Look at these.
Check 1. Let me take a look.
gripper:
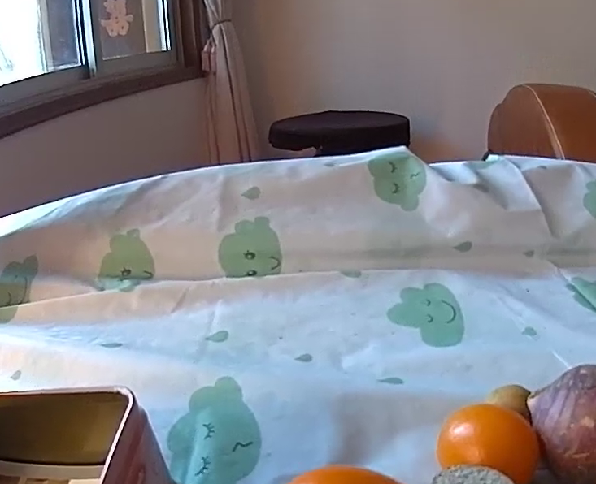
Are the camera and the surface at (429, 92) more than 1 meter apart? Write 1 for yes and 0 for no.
1
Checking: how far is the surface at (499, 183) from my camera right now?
I'd say 0.374 meters.
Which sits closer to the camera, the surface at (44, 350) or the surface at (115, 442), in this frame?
The nearer one is the surface at (115, 442).
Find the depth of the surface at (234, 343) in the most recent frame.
It's about 0.273 meters away.
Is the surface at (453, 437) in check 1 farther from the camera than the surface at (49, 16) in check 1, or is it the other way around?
The surface at (49, 16) in check 1 is farther.
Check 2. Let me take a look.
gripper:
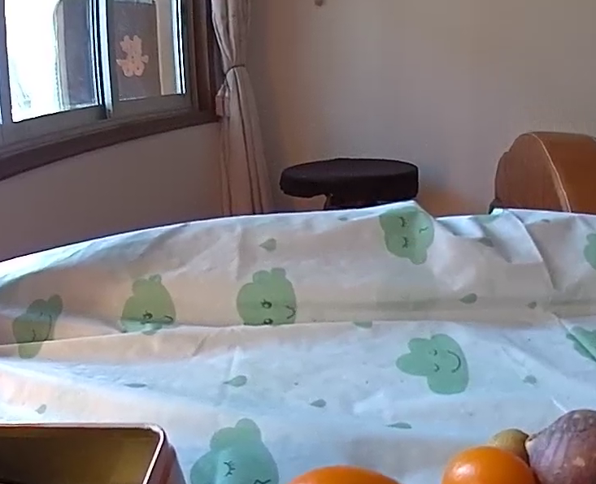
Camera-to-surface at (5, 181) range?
I'd estimate 1.225 meters.
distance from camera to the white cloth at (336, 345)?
Close to 0.324 meters.
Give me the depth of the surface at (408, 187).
The surface at (408, 187) sits about 2.089 meters away.
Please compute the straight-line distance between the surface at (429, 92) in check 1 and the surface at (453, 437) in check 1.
2.389 meters or so.
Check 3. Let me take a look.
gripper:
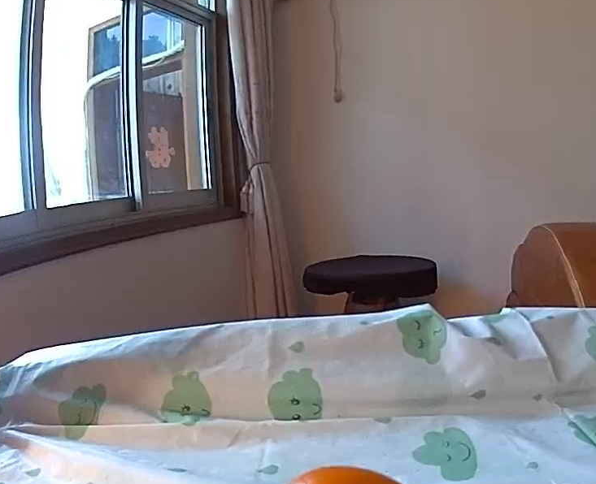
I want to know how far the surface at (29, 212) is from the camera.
Close to 1.360 meters.
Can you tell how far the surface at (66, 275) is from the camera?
Looks like 1.415 meters.
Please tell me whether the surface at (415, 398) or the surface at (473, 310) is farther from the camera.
The surface at (473, 310) is further.
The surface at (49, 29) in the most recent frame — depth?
It's about 1.476 meters away.
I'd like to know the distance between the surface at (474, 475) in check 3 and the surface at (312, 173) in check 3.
About 2.454 meters, straight-line.
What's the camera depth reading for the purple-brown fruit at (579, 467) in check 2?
0.150 meters, roughly.
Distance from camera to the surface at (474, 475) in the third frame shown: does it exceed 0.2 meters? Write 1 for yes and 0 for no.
1
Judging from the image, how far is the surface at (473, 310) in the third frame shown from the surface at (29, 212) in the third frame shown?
I'd say 2.075 meters.
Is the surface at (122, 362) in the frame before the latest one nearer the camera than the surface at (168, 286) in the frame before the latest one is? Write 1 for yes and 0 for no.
1
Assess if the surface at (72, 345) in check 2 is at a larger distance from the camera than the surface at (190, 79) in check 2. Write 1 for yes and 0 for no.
0
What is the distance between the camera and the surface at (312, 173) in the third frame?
Looks like 2.672 meters.
